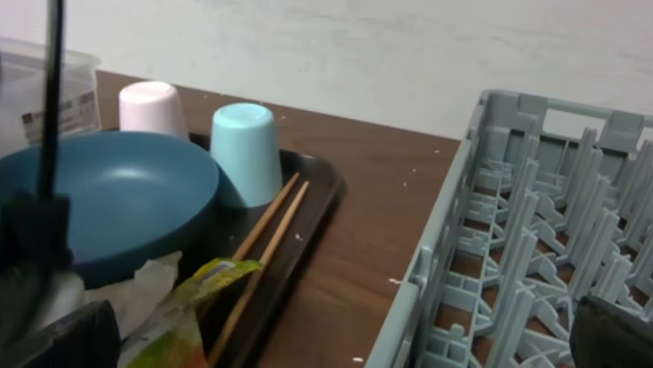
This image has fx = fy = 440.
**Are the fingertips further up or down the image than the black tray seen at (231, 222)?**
down

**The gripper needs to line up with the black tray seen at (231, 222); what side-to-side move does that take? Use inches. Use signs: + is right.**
-4.2

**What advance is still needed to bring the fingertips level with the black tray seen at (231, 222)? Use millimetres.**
278

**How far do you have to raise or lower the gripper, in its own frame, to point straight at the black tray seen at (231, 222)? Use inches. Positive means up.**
-5.4

